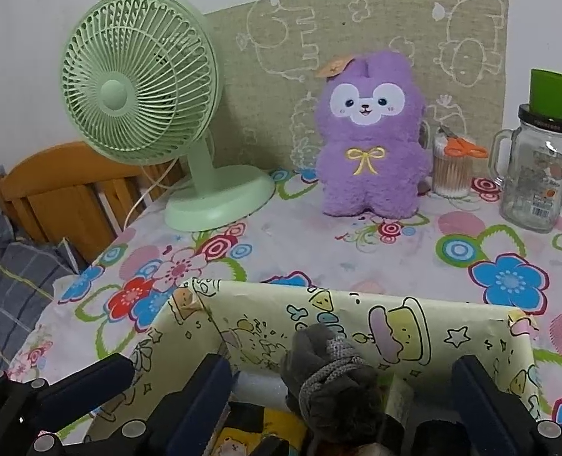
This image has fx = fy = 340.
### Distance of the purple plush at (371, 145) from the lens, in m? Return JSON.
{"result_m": 0.370}

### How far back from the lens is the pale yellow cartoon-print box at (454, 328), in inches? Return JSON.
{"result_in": 5.8}

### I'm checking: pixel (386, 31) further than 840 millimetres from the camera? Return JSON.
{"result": false}

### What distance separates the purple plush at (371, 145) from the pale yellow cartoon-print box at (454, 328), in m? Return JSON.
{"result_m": 0.266}

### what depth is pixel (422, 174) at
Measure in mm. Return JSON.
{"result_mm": 378}

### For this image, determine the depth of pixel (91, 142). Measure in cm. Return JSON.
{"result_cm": 39.2}

